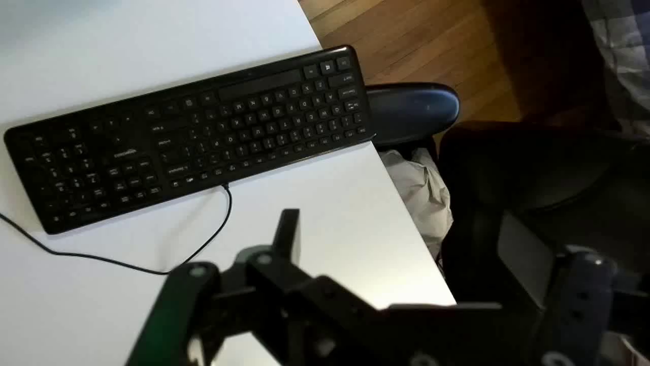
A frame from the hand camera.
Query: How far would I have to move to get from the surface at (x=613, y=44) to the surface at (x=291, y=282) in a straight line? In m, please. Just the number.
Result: 1.301
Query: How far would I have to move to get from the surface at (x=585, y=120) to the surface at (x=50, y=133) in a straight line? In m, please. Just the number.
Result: 1.789
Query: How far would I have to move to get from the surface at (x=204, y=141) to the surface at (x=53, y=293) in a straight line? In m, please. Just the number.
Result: 0.300
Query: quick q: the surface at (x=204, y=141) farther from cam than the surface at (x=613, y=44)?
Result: No
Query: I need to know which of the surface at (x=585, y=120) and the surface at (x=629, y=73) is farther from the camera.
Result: surface at (x=585, y=120)
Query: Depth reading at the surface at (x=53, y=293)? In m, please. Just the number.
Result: 0.514
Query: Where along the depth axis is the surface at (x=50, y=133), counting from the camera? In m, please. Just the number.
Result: 0.454
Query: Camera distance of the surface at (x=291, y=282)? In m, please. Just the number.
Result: 0.099
